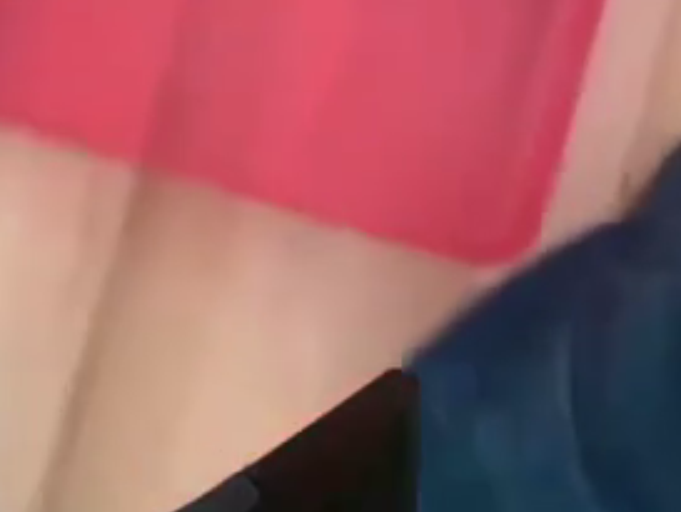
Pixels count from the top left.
Of point (3,313) and the hat at (639,435), which is a longer way from the camera?
(A) point (3,313)
(B) the hat at (639,435)

A

What's the depth to point (61,256)?
(A) 34.8 cm
(B) 71.3 cm

A

Distance to point (220,320) exceeds distance to point (617,500) by how much?
(A) 6.5 cm
(B) 12.0 cm
(C) 22.2 cm
(D) 3.5 cm

A

